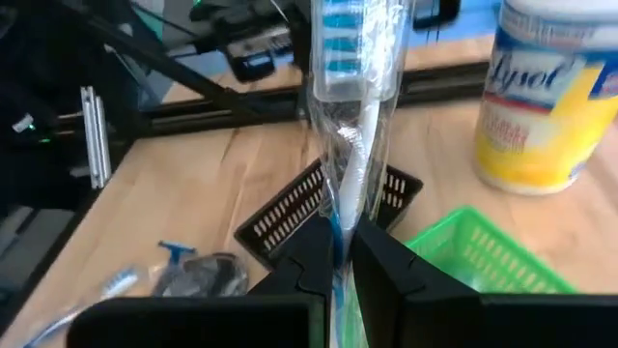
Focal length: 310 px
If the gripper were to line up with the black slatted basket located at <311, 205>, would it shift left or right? Left
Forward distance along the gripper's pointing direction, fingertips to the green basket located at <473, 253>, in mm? About 141mm
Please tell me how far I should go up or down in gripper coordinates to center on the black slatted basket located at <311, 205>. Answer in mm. Down: 105mm
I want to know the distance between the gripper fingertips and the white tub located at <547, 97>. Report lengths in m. About 0.245m
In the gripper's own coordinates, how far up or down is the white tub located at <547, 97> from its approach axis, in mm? Up: 26mm
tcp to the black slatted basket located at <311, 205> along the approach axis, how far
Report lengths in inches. About 9.1in
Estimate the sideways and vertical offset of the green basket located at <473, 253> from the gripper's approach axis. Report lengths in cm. Right: 13.2cm and down: 10.9cm
